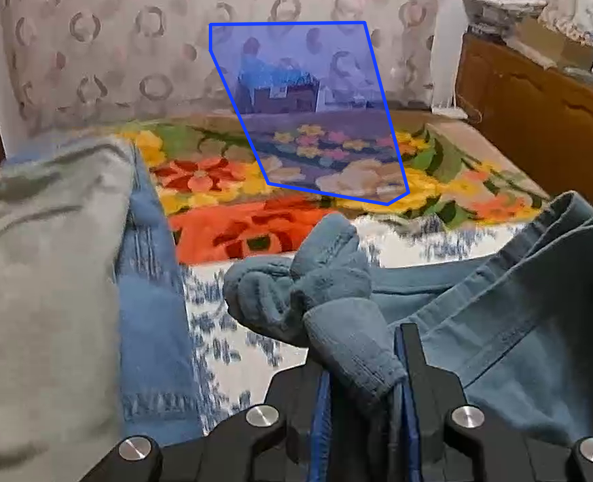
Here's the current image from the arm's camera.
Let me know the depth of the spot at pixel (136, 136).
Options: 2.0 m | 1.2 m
1.2 m
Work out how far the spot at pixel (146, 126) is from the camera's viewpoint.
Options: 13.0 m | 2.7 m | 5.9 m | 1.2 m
1.2 m
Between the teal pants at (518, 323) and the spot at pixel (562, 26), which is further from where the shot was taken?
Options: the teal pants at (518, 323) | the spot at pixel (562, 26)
the spot at pixel (562, 26)
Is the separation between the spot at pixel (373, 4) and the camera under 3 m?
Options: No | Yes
Yes
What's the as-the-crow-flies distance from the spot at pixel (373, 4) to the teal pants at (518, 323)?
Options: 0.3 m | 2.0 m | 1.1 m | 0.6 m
2.0 m
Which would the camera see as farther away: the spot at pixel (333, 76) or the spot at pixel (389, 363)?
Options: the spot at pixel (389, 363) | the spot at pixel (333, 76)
the spot at pixel (333, 76)
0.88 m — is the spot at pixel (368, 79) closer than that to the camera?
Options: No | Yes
No
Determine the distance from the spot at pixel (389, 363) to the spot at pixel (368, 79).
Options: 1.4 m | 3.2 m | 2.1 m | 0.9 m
2.1 m
